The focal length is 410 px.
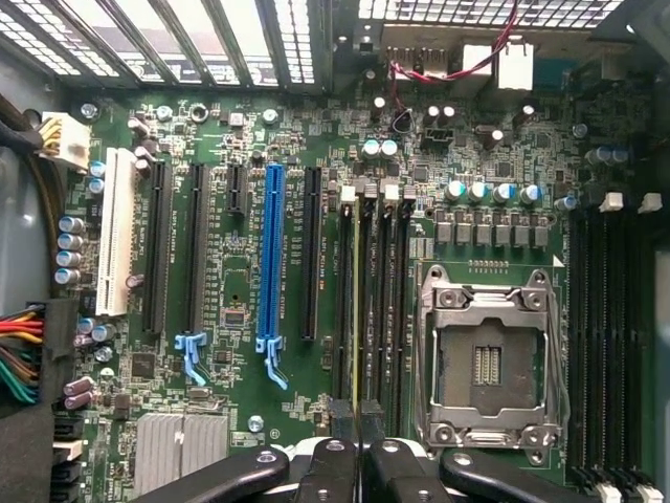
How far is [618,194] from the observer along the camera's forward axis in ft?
0.677

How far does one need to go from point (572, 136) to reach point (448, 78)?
81mm

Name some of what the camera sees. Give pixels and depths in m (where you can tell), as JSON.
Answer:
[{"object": "open processor socket", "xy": [487, 362], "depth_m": 0.218}, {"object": "capacitors", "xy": [371, 148], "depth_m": 0.218}, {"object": "ram", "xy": [356, 304]}, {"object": "white latches", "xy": [348, 193], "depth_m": 0.205}]

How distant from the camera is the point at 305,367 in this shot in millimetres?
219

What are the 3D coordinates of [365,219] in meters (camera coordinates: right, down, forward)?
(0.017, -0.019, 0.219)

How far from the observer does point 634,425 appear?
0.215 meters

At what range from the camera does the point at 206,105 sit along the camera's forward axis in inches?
8.94

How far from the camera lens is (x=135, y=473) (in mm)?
207

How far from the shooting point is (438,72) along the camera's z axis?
0.697ft

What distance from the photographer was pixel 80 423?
21.5 cm

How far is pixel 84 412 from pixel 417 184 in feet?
0.709

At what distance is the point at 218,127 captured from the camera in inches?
8.91

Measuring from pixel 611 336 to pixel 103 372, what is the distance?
27.1 cm

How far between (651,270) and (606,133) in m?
0.079

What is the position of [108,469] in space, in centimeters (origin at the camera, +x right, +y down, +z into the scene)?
(-11.9, 11.3, 21.6)
